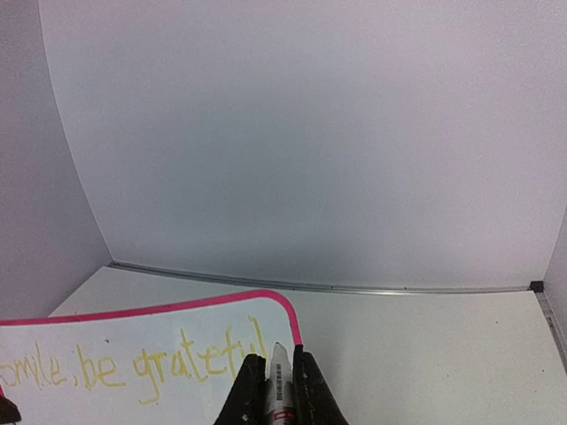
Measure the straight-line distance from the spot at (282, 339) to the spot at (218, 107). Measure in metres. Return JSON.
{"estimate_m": 0.429}
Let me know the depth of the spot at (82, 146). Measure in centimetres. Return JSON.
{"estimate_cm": 69.6}
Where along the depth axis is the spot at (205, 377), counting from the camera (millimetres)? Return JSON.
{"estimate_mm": 215}
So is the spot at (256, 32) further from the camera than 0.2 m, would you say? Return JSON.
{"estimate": true}
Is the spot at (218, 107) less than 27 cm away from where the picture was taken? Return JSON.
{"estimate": false}
